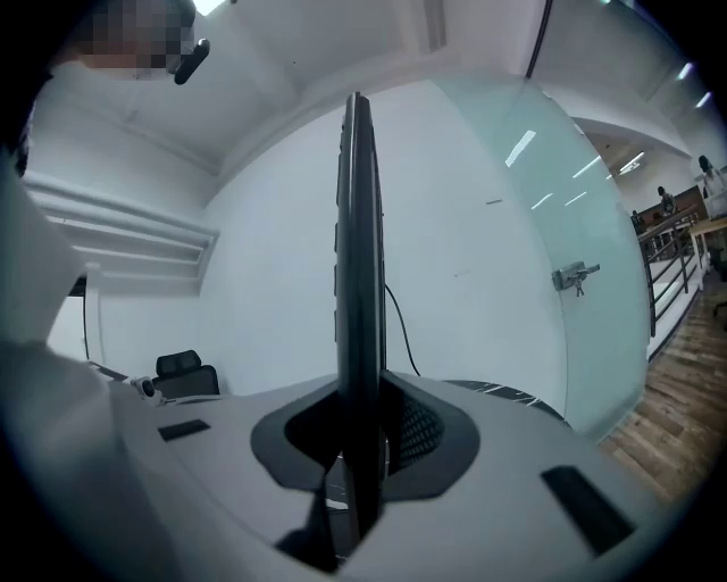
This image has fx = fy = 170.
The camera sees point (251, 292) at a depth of 99.3 centimeters.
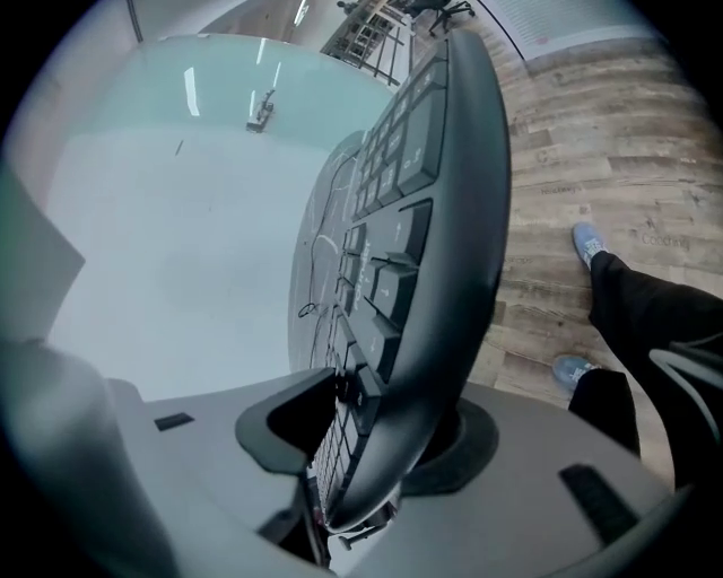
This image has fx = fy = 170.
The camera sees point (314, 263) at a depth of 37.7 centimeters.
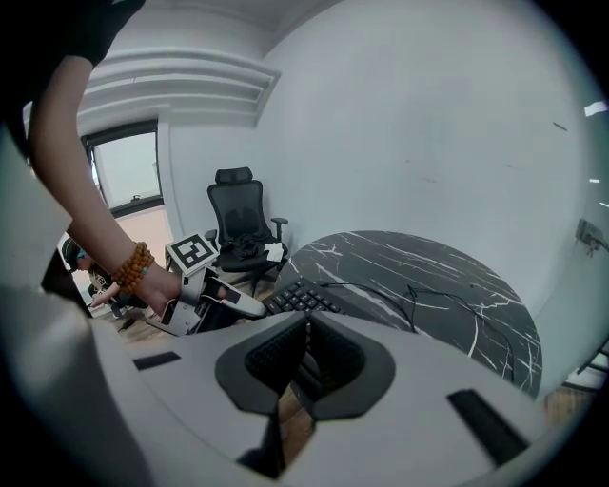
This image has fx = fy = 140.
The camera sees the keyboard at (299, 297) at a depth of 30.2 centimeters.
